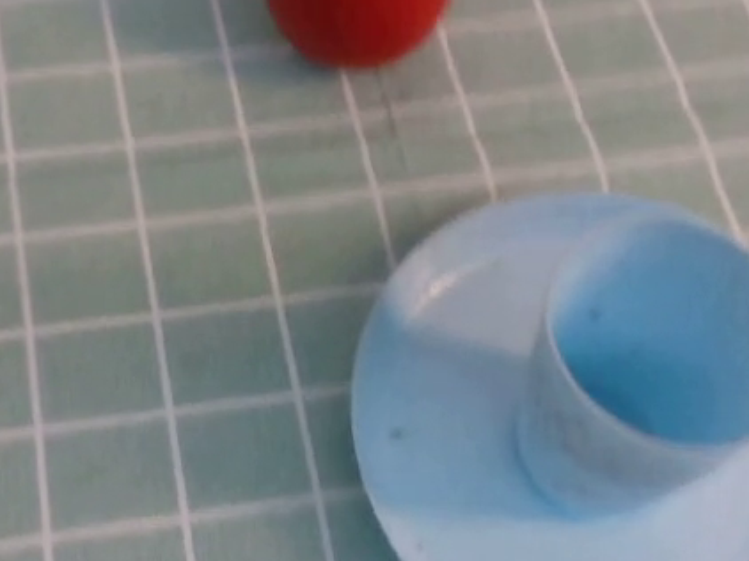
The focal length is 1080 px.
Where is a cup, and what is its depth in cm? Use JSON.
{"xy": [670, 352], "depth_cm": 38.2}
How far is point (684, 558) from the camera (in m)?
0.387
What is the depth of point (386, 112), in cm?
47.3
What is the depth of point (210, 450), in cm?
40.1
